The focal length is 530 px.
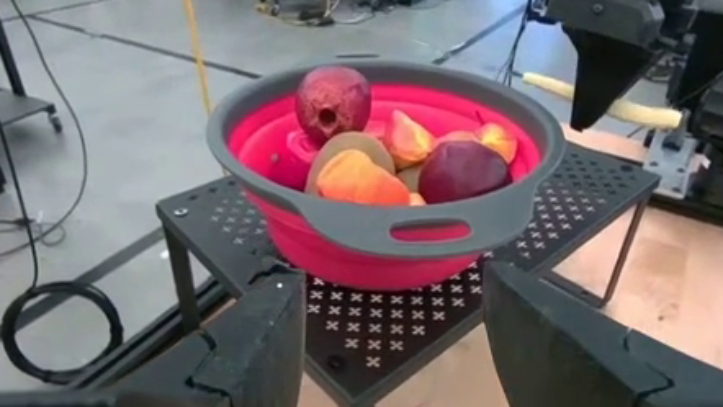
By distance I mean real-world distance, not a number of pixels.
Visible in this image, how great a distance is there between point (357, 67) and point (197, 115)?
8.798 ft

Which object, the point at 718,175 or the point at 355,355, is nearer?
the point at 355,355

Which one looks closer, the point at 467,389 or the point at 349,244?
the point at 349,244

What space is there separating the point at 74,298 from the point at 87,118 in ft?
5.01

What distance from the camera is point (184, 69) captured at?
11.400ft

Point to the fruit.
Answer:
[378,157]

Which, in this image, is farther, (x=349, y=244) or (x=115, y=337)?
(x=115, y=337)

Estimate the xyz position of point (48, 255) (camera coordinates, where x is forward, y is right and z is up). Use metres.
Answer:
(1.845, -1.120, -0.187)

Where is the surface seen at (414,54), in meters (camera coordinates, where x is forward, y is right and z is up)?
(3.715, 0.369, 1.050)

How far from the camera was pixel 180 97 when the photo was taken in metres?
3.07

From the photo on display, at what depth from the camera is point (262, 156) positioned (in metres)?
0.33

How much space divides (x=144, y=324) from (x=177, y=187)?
811 millimetres

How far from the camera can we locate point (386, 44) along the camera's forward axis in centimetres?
389.8

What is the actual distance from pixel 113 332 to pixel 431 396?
125.0cm

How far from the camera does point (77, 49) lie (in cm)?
378.4

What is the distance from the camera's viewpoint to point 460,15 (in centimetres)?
463.2

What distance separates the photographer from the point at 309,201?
0.23 metres

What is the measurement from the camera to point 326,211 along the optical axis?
22.4 cm
